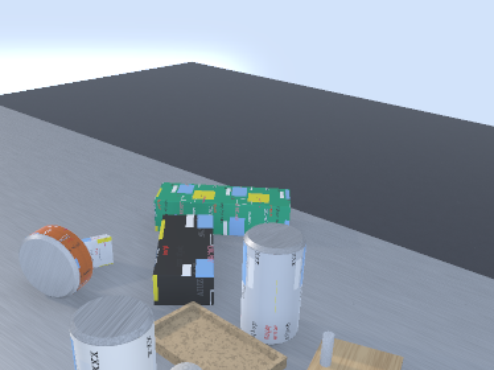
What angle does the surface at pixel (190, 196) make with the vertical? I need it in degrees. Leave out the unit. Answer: 88
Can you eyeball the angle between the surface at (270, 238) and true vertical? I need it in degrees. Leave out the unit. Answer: 90
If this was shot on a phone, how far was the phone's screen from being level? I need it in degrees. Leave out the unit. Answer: 68
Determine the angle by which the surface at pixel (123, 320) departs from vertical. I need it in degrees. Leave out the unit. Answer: 90
